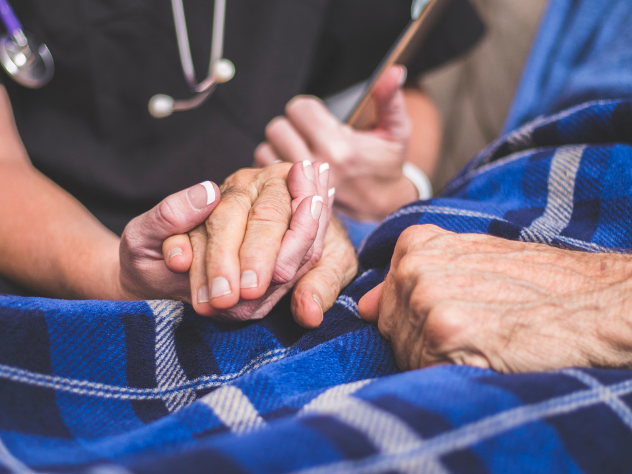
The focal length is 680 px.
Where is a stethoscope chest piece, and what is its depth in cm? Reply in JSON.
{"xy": [25, 60], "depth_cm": 48.1}
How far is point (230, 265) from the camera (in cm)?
31.6
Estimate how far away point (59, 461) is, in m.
0.287
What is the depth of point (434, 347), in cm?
31.2
